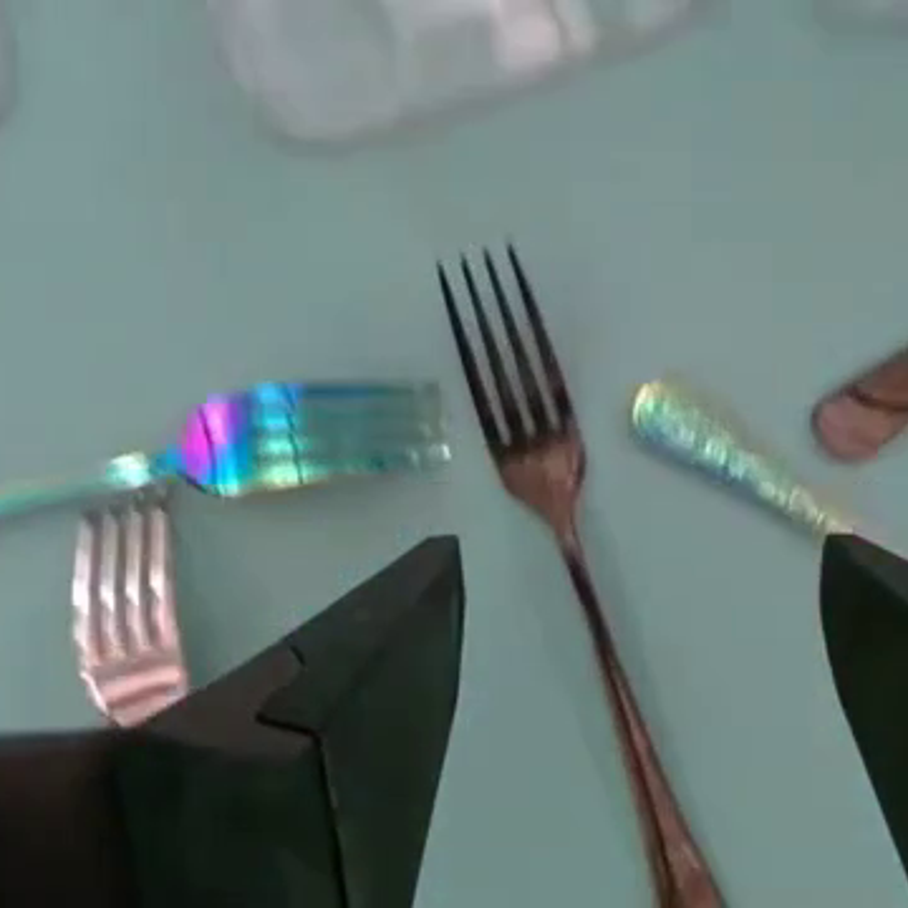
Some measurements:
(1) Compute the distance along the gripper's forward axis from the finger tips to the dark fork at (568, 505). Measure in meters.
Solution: 0.102 meters
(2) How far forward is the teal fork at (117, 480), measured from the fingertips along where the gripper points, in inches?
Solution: 4.0 inches
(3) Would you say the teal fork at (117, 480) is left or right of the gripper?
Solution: Left
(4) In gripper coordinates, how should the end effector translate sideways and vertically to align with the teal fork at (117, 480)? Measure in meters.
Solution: 0.127 meters left, 0.027 meters down
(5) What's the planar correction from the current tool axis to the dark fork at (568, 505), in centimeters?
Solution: 1.1 centimeters left, 3.3 centimeters down
